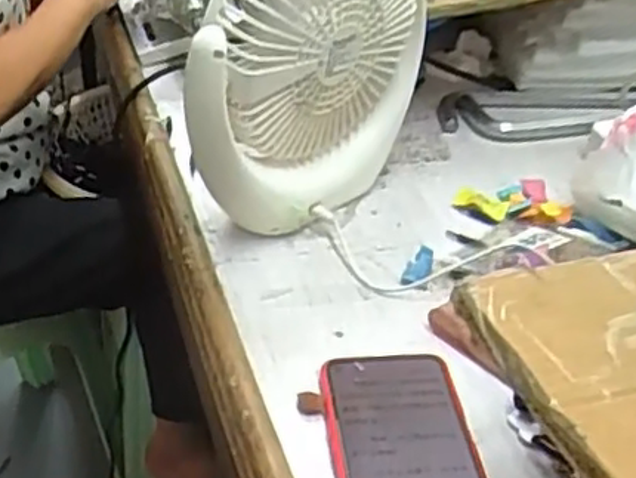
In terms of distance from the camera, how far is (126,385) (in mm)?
1126

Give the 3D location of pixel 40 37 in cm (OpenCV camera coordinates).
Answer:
(-25.3, -18.3, 79.9)

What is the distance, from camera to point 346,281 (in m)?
0.622

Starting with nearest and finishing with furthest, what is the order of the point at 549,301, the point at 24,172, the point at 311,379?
the point at 549,301
the point at 311,379
the point at 24,172

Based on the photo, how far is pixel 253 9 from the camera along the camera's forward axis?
21.71 inches

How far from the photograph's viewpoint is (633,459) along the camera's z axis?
318 mm

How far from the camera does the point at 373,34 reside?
629mm

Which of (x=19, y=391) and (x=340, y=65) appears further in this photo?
(x=19, y=391)

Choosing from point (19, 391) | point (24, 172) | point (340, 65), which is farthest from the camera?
point (19, 391)

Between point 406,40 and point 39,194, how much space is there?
18.71 inches

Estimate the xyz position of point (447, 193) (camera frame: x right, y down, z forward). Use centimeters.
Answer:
(10.0, -3.5, 71.1)

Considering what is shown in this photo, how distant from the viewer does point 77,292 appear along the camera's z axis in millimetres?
899

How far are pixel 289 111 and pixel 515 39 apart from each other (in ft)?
1.145

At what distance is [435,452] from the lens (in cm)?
47.6

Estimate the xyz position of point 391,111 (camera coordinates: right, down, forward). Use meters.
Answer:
(0.055, -0.097, 0.699)

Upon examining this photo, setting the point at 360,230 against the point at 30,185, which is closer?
the point at 360,230

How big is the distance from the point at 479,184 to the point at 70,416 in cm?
105.0

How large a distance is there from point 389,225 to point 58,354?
97.3 cm

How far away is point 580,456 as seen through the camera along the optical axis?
0.326m

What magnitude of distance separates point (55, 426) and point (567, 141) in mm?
1094

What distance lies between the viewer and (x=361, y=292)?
0.613 m

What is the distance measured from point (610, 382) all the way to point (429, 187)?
385 mm
